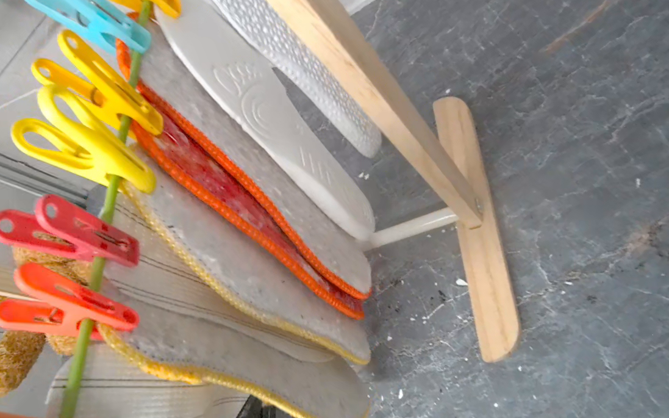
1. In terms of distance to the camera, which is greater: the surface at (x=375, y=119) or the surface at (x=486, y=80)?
It would be the surface at (x=486, y=80).
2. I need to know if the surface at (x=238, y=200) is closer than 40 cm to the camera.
Yes.
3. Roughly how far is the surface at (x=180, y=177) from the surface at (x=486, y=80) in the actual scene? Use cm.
Just about 31.6 cm.
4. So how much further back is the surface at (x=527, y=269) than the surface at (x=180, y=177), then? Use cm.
14.0 cm, approximately.
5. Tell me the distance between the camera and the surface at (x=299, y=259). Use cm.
Roughly 24.2 cm from the viewpoint.
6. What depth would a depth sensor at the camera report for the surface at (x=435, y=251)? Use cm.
Its depth is about 37.2 cm.
